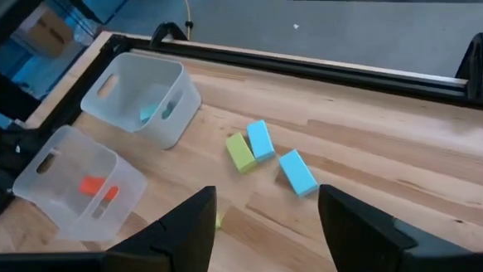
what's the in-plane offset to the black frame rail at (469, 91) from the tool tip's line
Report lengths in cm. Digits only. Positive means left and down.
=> (-25.9, -0.9)
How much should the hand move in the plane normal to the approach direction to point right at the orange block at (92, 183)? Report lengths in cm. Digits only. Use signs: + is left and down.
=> (27.2, 15.7)
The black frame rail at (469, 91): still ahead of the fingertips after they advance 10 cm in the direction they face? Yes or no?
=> Yes
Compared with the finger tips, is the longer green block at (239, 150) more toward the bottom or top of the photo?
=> Top
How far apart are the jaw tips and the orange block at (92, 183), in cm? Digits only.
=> 44.0
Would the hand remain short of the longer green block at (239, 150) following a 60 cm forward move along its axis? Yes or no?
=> No
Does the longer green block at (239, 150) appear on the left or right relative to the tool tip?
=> left
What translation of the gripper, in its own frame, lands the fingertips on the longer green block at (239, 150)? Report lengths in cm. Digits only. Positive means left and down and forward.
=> (2.1, 8.9, 28.7)
